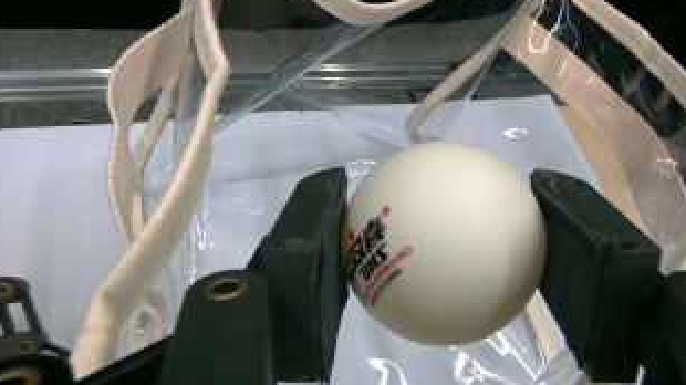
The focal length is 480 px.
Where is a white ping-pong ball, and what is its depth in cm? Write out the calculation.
Location: (445, 240)
Endpoints: (444, 142), (444, 346)
Size in pixels = 346 - 142 = 204 px
Physical size ≈ 3.8 cm
Distance from the camera = focal length · physical size / size in pixels = 480 · 3.8 / 204 = 8.9 cm
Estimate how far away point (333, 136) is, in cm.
38.4
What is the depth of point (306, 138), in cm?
37.7
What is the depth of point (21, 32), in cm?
115.7
